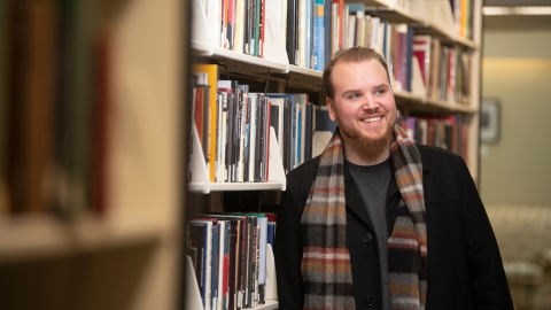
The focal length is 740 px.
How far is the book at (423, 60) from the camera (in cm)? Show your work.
Edges: (425, 35), (425, 86)
Physical size ~ 26.7 cm
Size in the image = 86 - 35 = 51 px
Distance = focal length * physical size / size in the image = 740 * 26.7 / 51 = 387.4 cm
